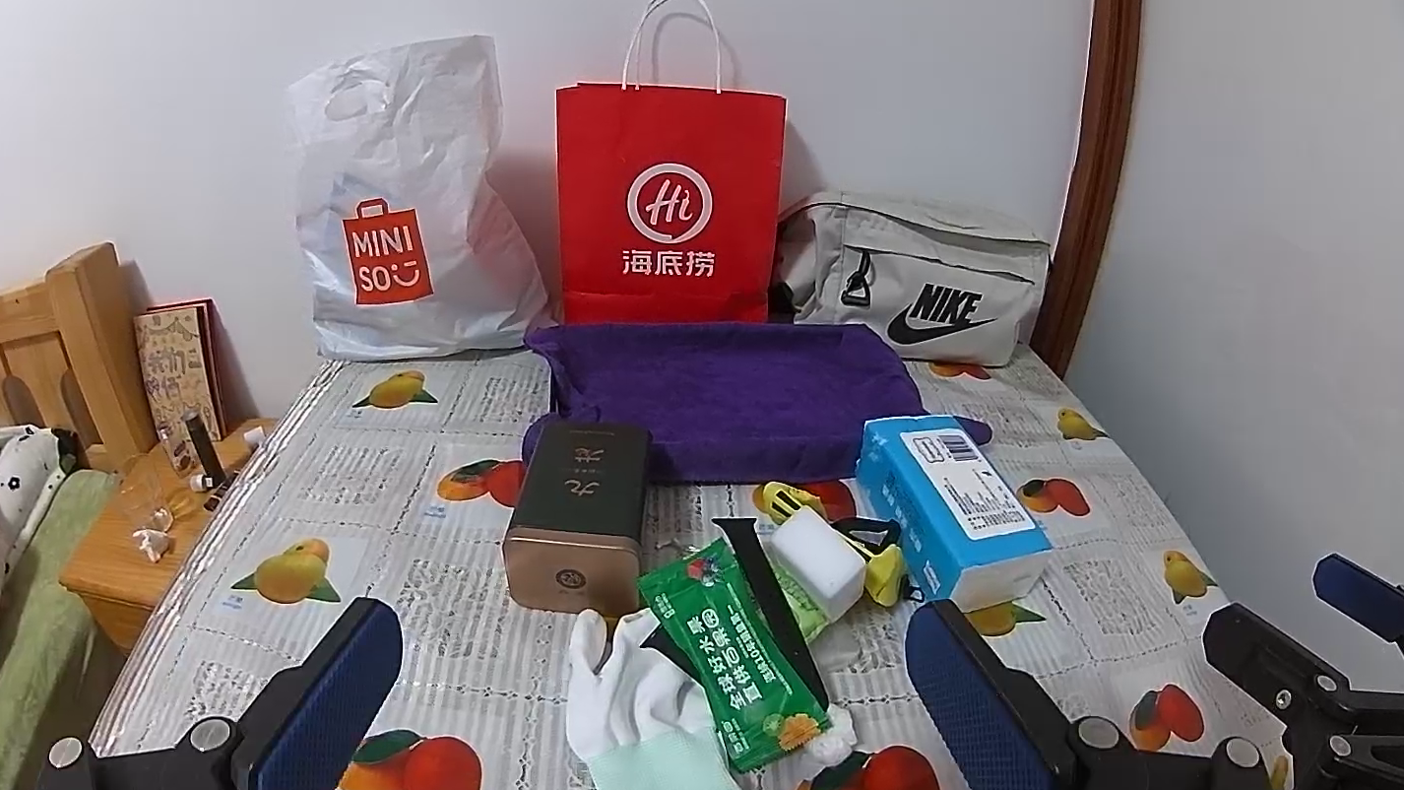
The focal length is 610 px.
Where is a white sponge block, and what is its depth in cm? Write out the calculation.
Position in the image: (815, 554)
Edges: (798, 581), (845, 539)
Size in pixels = √((845 − 798)² + (581 − 539)²) = 63 px
Physical size ≈ 3.4 cm
Depth = focal length × physical size ÷ size in pixels = 610 × 3.4 ÷ 63 = 32.9 cm
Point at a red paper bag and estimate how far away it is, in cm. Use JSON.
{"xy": [668, 180], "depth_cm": 56.6}
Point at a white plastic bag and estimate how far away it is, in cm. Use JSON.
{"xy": [416, 255], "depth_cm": 51.3}
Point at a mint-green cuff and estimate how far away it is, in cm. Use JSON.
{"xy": [668, 789], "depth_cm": 26.1}
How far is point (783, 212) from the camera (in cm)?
70.5
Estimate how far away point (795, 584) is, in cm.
34.8
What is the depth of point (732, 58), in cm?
60.0
